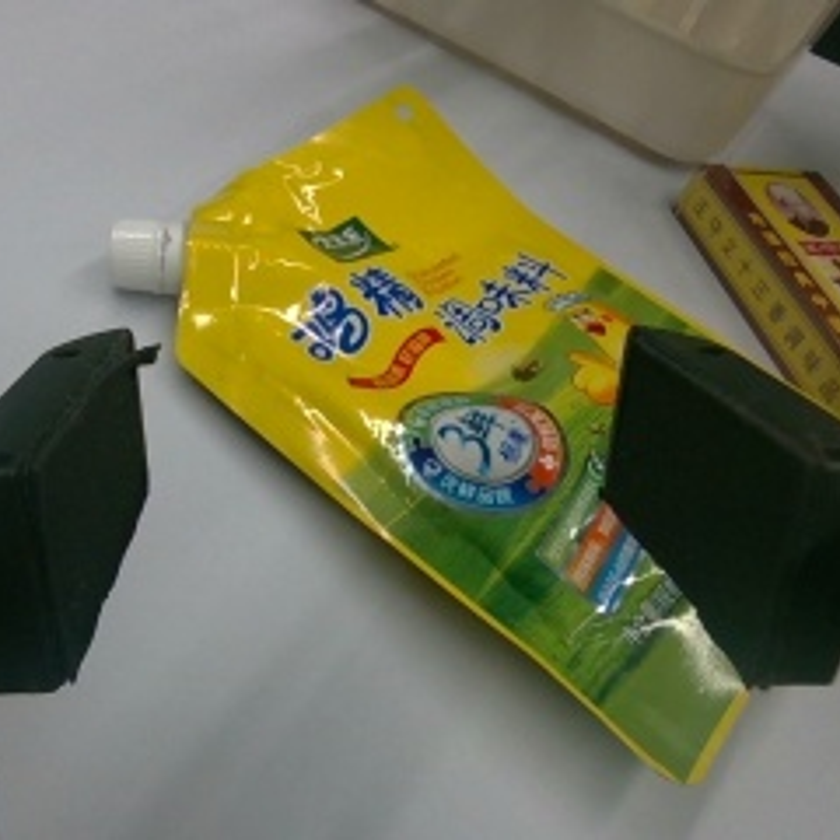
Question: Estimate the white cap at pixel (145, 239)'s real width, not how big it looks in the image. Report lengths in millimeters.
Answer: around 18 mm

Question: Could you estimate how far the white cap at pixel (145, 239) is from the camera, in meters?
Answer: around 0.211 m

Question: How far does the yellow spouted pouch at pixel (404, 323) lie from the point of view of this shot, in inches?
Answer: around 8.5 in

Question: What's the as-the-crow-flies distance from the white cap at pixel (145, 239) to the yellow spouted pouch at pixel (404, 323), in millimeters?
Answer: around 76 mm

